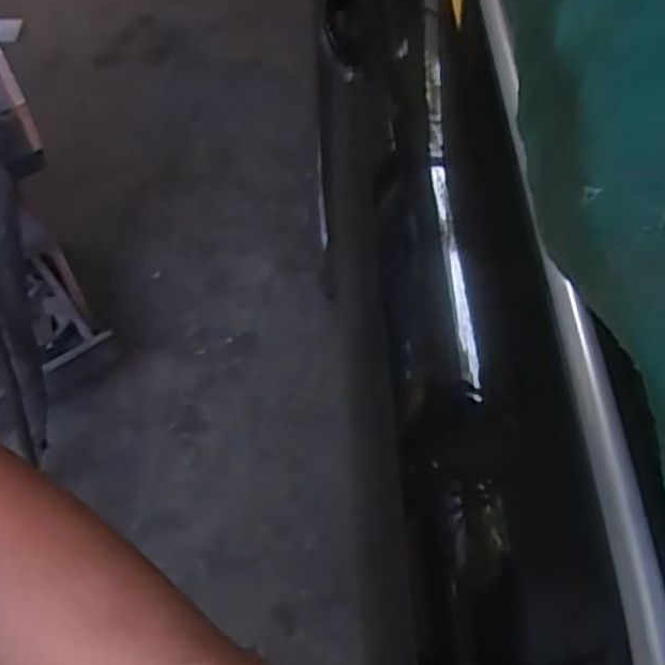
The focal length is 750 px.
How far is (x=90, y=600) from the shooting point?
334 millimetres

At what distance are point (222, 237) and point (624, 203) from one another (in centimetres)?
152.2

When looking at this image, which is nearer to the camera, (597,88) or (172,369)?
(597,88)

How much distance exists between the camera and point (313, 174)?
6.099ft

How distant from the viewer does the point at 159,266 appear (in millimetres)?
1720

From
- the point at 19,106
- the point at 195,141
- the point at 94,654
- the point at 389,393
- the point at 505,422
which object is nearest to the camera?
the point at 94,654

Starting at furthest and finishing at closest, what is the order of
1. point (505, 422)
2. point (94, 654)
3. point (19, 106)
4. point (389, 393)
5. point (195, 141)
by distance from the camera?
point (195, 141)
point (505, 422)
point (389, 393)
point (19, 106)
point (94, 654)

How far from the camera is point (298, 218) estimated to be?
5.665 feet

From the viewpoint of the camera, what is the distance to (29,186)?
5.672 feet

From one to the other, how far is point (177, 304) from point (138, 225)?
247 mm

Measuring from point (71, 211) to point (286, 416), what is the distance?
72.7 cm

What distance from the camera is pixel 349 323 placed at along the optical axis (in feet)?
5.080

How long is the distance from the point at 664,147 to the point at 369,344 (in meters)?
1.227

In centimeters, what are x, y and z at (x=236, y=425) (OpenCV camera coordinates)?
(-19.7, 18.3, 153.1)

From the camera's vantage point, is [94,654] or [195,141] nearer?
[94,654]

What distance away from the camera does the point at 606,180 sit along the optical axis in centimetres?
33.1

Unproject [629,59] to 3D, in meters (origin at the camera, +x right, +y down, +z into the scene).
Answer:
(0.136, -0.127, 0.344)

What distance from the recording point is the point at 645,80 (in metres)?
0.334

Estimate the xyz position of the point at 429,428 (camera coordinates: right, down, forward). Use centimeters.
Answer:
(21.8, 21.3, 174.5)

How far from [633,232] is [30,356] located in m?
1.011

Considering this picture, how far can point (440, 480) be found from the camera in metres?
1.697

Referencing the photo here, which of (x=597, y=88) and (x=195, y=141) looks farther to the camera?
(x=195, y=141)
